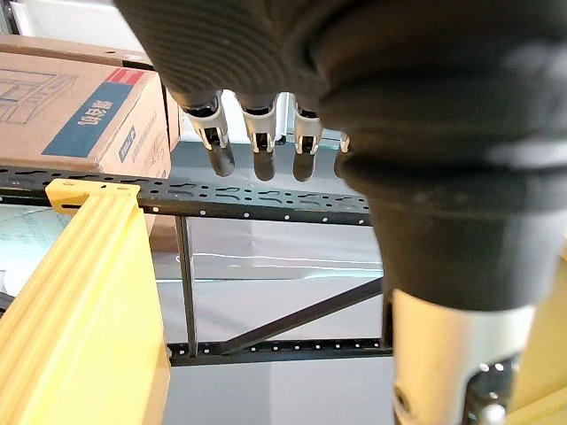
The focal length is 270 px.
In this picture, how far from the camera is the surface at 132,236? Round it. 32 centimetres
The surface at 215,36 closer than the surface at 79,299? Yes
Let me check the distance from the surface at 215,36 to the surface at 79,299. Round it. 24 centimetres
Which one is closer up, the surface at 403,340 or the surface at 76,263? The surface at 403,340
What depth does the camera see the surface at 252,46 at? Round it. 6 centimetres
